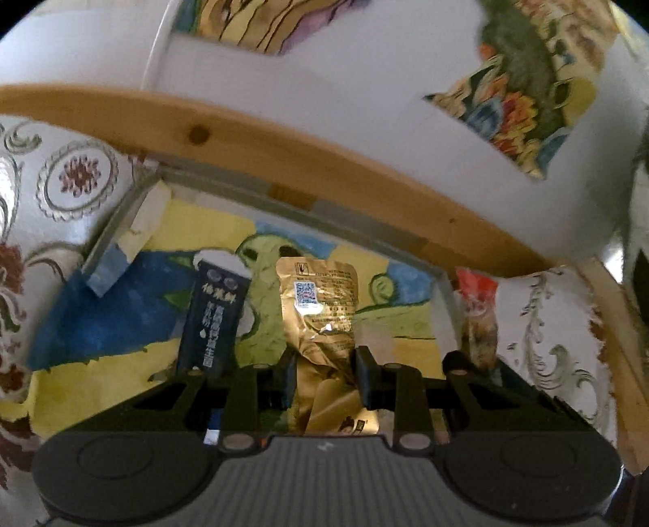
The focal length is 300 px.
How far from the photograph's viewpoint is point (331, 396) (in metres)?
0.138

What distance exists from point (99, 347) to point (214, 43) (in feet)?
1.003

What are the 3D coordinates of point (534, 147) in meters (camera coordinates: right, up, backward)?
(0.305, 0.197, -0.331)

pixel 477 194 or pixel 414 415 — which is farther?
pixel 477 194

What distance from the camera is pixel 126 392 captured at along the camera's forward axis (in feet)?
0.524

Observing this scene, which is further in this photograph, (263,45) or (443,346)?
(443,346)

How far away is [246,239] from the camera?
0.286 metres

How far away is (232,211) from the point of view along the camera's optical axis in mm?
287

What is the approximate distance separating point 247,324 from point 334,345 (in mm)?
112

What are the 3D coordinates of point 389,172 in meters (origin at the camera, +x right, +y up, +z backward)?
(0.064, 0.112, -0.291)

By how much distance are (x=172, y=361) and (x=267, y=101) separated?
0.899 ft

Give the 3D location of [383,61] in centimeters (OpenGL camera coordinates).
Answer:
(6.2, 24.1, -26.1)

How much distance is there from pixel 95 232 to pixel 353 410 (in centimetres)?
22.1

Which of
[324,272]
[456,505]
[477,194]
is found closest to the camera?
[456,505]

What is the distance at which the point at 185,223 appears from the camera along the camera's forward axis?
0.260 meters

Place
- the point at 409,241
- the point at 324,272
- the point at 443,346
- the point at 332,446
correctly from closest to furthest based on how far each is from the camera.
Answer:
the point at 332,446 → the point at 324,272 → the point at 443,346 → the point at 409,241

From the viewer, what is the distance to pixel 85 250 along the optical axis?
0.555ft

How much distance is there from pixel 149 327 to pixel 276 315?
109 millimetres

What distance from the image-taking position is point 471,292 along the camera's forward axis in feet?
0.611

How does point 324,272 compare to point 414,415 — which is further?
point 324,272

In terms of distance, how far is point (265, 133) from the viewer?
0.815ft

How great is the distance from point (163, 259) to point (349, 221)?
19.5 centimetres

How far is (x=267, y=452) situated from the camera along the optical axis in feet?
0.184
